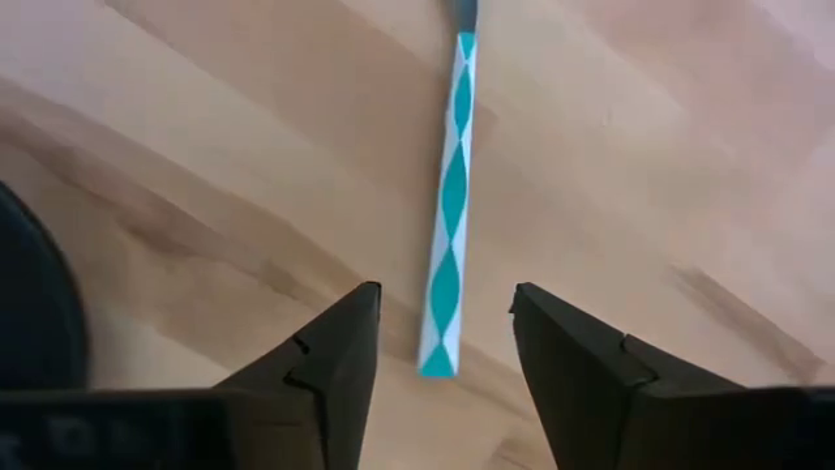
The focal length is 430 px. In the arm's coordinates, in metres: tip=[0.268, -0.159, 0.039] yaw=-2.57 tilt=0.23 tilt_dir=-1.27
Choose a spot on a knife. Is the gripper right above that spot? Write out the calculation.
Knife: at (449, 208)
Going straight down, the gripper lands at: (435, 269)
Gap right in the picture ≈ 0.005 m
Gap up in the picture ≈ 0.022 m
Picture right, in the arm's axes = (cos(yaw), sin(yaw)) = (cos(-2.57), sin(-2.57)) = (-0.841, -0.541)
Picture up, in the arm's axes = (-sin(yaw), cos(yaw)) = (0.541, -0.841)
Move = gap right × picture right + gap up × picture up = 0.005 × (-0.841, -0.541) + 0.022 × (0.541, -0.841) = (0.008, -0.021) m
New position = tip + move = (0.268, -0.159) + (0.008, -0.021) = (0.276, -0.180) m
Distance to move = √(0.008² + (-0.021)²) = 0.022 m
Lined up (within 0.02 m)? 0.022 ≥ 0.02, so no
